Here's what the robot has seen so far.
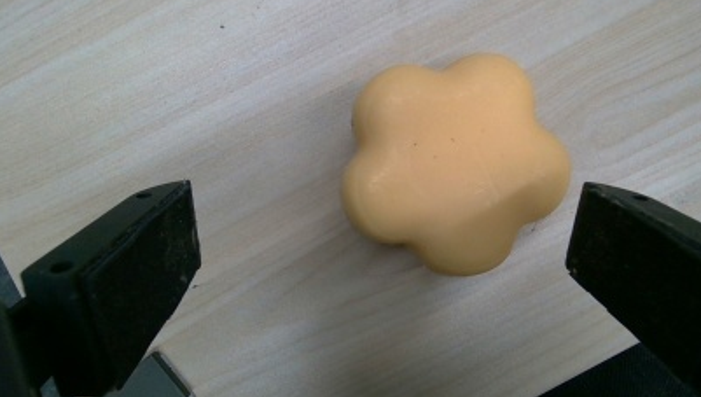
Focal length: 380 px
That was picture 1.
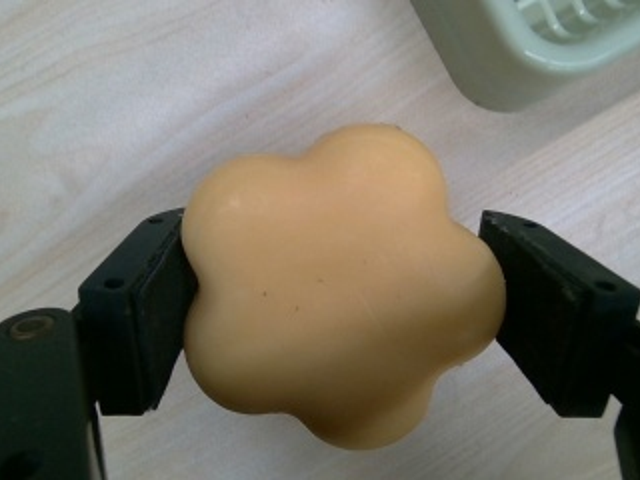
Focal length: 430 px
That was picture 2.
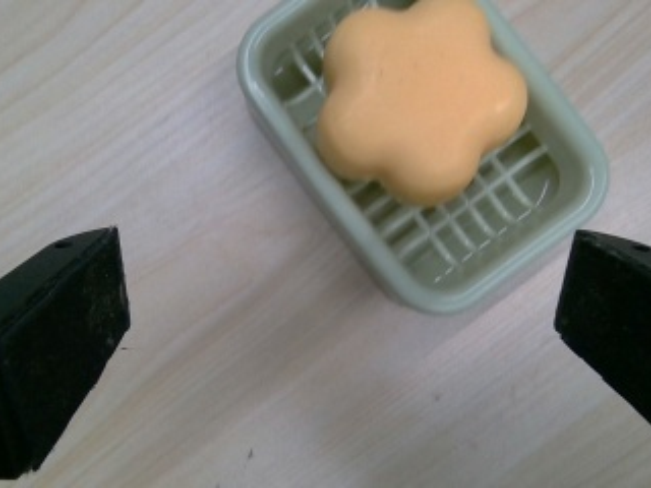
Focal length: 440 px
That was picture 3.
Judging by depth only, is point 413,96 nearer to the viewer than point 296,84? Yes
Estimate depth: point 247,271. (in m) The estimated depth of point 247,271 from the camera is 0.181 metres.
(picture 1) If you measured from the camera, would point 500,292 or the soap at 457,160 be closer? Of point 500,292 and the soap at 457,160, the one in front from the camera's view is the soap at 457,160.
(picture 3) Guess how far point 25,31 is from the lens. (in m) Seen from the camera, point 25,31 lies at a depth of 0.184 metres.
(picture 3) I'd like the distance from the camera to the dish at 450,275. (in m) From the look of it, the dish at 450,275 is 0.159 metres from the camera.
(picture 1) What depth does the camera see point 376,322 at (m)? The range from the camera to point 376,322 is 0.133 metres.
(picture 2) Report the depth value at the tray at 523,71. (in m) The camera's distance to the tray at 523,71 comes out to 0.118 metres.
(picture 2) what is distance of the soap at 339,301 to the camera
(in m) The camera's distance to the soap at 339,301 comes out to 0.079 metres.
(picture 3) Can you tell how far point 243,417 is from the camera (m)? The camera depth at point 243,417 is 0.179 metres.
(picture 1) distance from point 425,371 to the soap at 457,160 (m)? A straight line from point 425,371 to the soap at 457,160 would be 0.079 metres long.
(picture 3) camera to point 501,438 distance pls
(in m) The distance between the lens and point 501,438 is 0.179 metres.
